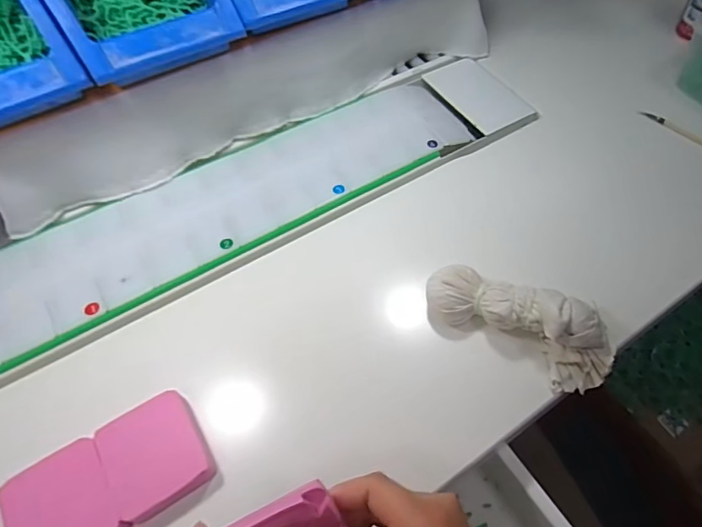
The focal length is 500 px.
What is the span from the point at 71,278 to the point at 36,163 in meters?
0.10

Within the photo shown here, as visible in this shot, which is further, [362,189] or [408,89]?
[408,89]

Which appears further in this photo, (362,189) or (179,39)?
(362,189)

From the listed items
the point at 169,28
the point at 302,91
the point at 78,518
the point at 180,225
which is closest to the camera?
the point at 78,518

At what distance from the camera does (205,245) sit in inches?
18.82

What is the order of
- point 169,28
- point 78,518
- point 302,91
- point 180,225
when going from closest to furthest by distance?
point 78,518
point 169,28
point 180,225
point 302,91

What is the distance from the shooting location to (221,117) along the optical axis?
52.9cm

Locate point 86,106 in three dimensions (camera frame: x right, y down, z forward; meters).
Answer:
(-0.215, -0.133, 0.468)

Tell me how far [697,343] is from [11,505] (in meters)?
0.74

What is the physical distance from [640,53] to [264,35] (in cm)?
46.5

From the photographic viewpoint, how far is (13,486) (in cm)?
37.6

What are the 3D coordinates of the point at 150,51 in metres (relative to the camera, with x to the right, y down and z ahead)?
(-0.152, -0.169, 0.429)

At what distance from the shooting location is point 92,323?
0.45m

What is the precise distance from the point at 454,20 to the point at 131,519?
1.880ft

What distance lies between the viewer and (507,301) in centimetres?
38.2

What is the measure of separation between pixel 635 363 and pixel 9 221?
2.324ft

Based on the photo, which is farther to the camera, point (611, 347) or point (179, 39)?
point (179, 39)

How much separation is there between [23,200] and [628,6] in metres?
0.77

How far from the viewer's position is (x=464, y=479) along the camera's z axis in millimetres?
435

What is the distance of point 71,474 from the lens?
37.4 centimetres

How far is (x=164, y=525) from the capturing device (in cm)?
36.5

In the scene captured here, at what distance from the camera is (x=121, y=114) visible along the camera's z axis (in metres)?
0.49

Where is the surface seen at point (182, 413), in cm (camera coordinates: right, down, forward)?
(-11.5, 10.8, 39.0)
